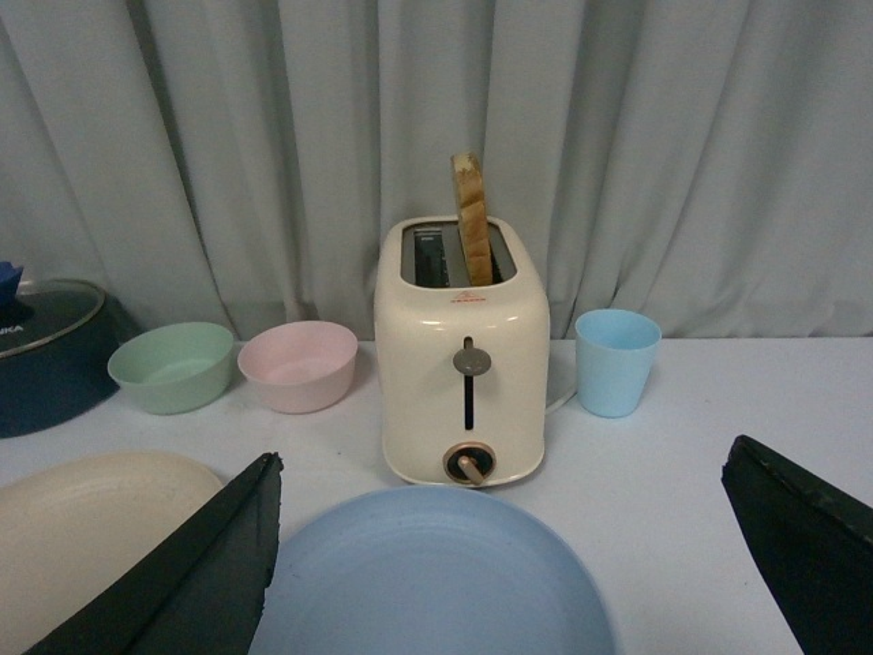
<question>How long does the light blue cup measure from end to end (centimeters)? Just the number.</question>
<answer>10.0</answer>
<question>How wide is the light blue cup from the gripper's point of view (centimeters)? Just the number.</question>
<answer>6.4</answer>
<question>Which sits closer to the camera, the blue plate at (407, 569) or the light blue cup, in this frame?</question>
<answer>blue plate</answer>
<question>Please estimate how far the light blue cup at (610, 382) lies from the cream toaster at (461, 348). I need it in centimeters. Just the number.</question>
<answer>19.0</answer>
